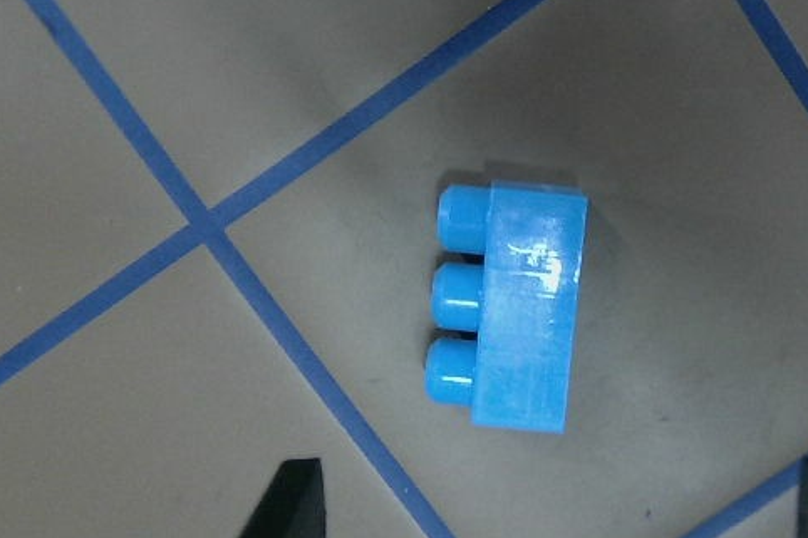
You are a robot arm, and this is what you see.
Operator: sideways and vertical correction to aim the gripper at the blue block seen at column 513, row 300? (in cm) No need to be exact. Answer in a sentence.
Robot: To center the blue block seen at column 513, row 300 on the tool axis, the gripper moves 1 centimetre to the left and 0 centimetres up.
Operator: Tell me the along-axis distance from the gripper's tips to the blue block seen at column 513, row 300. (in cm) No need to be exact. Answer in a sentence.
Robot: Looking down the gripper's axis, the fingertips are behind the blue block seen at column 513, row 300 by 14 centimetres.
